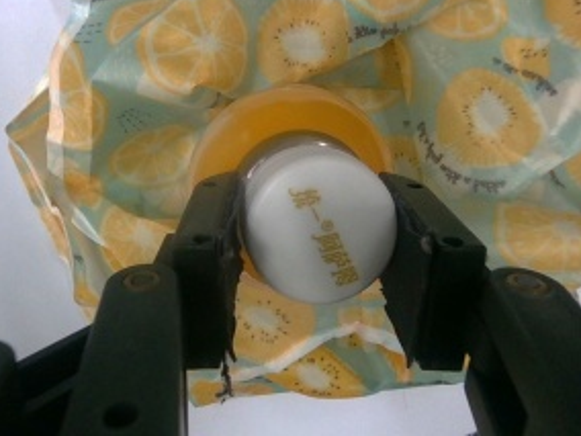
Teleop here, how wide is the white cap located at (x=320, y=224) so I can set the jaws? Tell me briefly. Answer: Something like 0.031 m.
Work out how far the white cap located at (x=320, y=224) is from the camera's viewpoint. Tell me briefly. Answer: Approximately 0.090 m.
